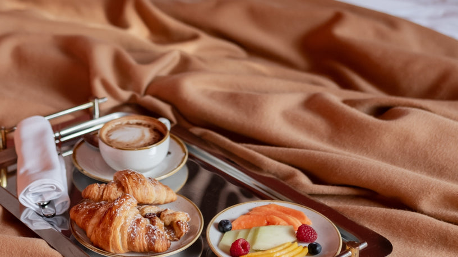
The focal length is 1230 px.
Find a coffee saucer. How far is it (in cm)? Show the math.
Position in the image: (107, 173)
Endpoints: (73, 162), (186, 160)
Span in the image = √((186 - 73)² + (162 - 160)²) = 113 px
Actual span ≈ 14.8 cm
Distance from the camera = focal length · actual span / span in the image = 1230 · 14.8 / 113 = 161.1 cm
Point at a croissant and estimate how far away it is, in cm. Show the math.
Position in the image: (119, 226)
Endpoints: (70, 209), (170, 244)
Span in the image = √((170 - 70)² + (244 - 209)²) = 106 px
Actual span ≈ 12.2 cm
Distance from the camera = focal length · actual span / span in the image = 1230 · 12.2 / 106 = 141.6 cm
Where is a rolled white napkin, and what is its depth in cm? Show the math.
Position in the image: (39, 166)
Endpoints: (29, 117), (55, 211)
Span in the image = √((55 - 29)² + (211 - 117)²) = 98 px
Actual span ≈ 12.3 cm
Distance from the camera = focal length · actual span / span in the image = 1230 · 12.3 / 98 = 154.4 cm
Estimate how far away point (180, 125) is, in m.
1.719
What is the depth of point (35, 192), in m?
1.512
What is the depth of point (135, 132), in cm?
160.8
